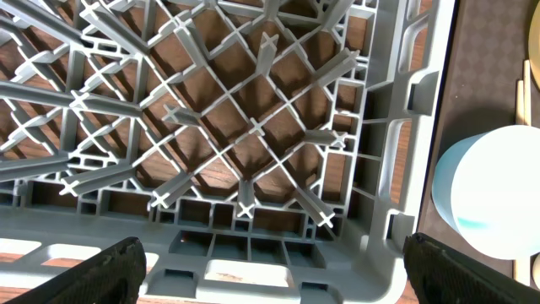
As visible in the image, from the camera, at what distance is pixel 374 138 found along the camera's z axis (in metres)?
0.24

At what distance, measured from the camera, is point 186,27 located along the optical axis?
0.17m

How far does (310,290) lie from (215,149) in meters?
0.13

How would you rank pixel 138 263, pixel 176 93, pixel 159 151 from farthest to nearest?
1. pixel 176 93
2. pixel 159 151
3. pixel 138 263

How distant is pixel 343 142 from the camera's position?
0.867ft

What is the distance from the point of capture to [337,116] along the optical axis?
26.5 cm

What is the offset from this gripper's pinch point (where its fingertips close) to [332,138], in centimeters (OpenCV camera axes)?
(4.0, -4.3, 8.6)

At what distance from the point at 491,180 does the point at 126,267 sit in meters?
0.34

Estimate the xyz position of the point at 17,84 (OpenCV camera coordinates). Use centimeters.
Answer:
(-16.4, -4.4, 17.5)

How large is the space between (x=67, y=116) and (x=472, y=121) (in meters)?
0.39

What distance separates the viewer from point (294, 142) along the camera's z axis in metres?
0.27

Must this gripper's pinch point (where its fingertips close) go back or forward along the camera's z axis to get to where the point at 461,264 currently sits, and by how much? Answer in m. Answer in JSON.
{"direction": "back", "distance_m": 0.028}

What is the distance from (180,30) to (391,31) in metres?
0.16

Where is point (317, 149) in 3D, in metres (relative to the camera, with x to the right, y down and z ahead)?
(0.043, -0.004, 0.256)

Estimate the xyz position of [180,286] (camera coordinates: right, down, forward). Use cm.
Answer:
(-5.9, 8.5, 17.4)

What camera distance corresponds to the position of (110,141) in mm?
249

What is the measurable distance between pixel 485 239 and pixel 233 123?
26.8 centimetres

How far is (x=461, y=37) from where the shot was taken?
0.902 feet

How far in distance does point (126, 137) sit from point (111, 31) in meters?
0.10

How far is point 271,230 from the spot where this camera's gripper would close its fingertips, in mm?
180

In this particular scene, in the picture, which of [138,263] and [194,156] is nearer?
[138,263]

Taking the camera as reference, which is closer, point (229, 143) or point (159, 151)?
point (159, 151)

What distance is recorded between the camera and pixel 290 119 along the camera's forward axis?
0.26 metres

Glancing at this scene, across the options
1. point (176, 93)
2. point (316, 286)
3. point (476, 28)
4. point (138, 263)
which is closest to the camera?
point (138, 263)

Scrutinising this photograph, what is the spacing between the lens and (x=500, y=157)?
0.28 meters

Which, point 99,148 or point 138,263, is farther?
point 99,148

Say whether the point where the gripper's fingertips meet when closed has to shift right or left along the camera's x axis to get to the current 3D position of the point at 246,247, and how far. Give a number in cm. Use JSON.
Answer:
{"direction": "left", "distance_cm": 2.1}
